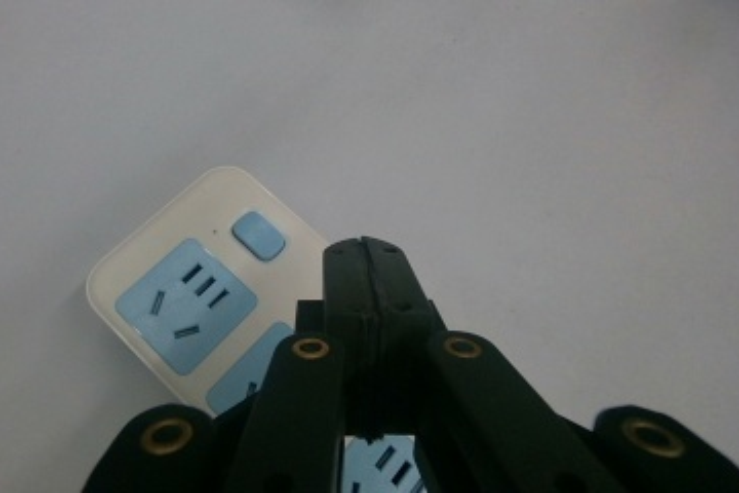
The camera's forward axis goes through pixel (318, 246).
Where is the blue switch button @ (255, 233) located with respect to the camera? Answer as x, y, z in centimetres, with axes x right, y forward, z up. (-2.2, 15.4, 0.5)
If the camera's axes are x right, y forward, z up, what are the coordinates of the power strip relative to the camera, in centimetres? (-4.0, 14.6, -1.4)
